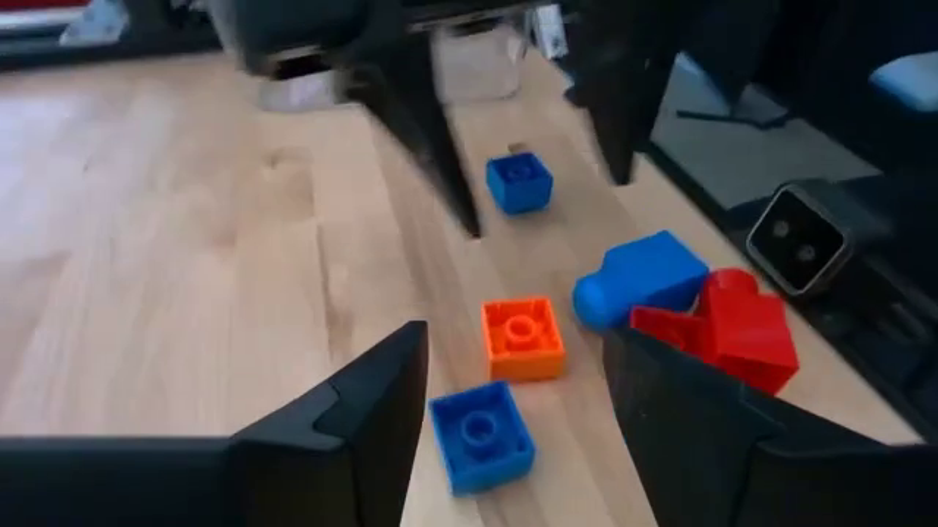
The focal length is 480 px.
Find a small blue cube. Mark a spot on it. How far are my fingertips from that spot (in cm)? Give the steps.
Where the fingertips would meet: pixel (516, 350), depth: about 11.0 cm
Small blue cube: pixel (482, 434), depth: about 18.4 cm
Ahead = object depth - fingertip depth = 18.4 - 11.0 = 7.4 cm
Right of the fingertips: about -0.6 cm
Down from the fingertips: about 4.5 cm
Straight-line distance = sqrt(ahead^2 + right^2 + down^2) = sqrt(7.4^2 + (-0.6)^2 + 4.5^2) = 8.7 cm
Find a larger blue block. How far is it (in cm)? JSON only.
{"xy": [645, 278], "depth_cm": 22.0}
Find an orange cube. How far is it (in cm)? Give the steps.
Pixel: (523, 337)
Edge pixels: (518, 298), (529, 381)
Size in pixels = sqrt((529 - 518)^2 + (381 - 298)^2) = 84 px
Physical size: about 3.7 cm
Distance = focal length * physical size / size in pixels = 480 * 3.7 / 84 = 21.1 cm
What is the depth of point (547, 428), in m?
0.200
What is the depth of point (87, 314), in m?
0.242
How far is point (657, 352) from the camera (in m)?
0.087
